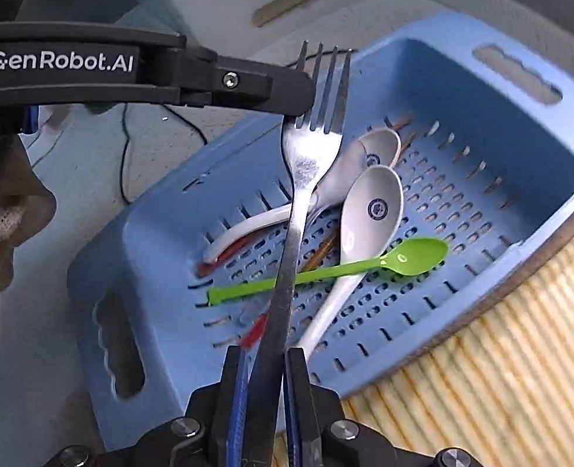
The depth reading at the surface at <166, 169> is 353 mm.
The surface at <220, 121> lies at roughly 359 mm from the camera.
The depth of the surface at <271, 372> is 114 mm.
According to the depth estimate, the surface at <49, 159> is 452 mm from the camera.
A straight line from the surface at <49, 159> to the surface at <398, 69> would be 481 mm long.
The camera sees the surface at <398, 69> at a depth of 260 mm.
